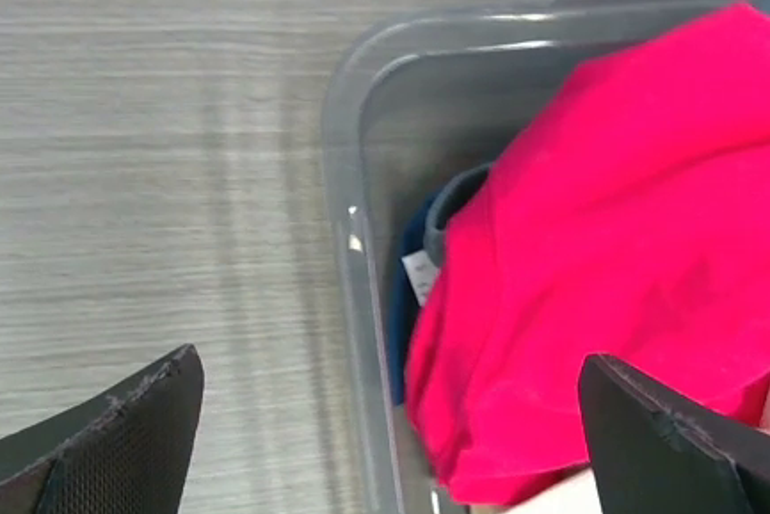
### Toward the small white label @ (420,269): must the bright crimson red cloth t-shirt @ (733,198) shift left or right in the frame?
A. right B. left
B

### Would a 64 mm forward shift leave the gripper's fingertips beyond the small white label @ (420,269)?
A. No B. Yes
A

